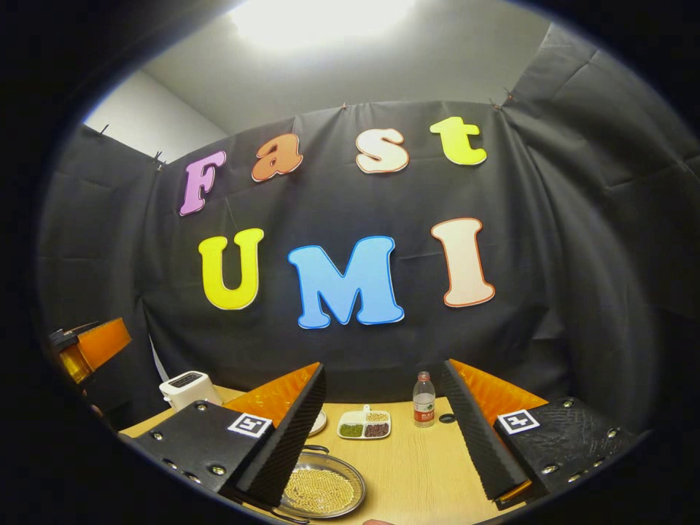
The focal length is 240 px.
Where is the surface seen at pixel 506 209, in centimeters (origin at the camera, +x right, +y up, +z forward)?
(46.8, 19.8, 60.9)

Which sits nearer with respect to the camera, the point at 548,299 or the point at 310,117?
the point at 548,299

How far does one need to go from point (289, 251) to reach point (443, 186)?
0.517 m

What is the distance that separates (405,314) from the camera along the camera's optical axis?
0.647 metres

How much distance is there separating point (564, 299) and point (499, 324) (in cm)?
24.9

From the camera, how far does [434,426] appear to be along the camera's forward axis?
0.490 m

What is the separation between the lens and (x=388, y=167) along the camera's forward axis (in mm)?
691

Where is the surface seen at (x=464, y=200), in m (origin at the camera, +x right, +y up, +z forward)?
(0.334, 0.220, 0.639)

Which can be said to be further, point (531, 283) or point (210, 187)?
point (210, 187)

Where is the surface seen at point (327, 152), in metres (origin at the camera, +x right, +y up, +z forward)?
(-0.081, 0.416, 0.726)

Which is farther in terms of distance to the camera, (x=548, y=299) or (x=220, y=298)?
(x=220, y=298)

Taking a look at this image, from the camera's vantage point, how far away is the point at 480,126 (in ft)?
2.115

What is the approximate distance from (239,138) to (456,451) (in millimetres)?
1403

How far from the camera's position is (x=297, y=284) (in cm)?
71.2

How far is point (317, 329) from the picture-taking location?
691 millimetres

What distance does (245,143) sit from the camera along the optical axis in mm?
802

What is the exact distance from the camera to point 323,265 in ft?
2.270

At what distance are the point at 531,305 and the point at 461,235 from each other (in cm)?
33.5

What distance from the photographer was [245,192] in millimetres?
772

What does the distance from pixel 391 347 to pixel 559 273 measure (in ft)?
1.954

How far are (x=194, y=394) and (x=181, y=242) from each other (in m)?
0.665
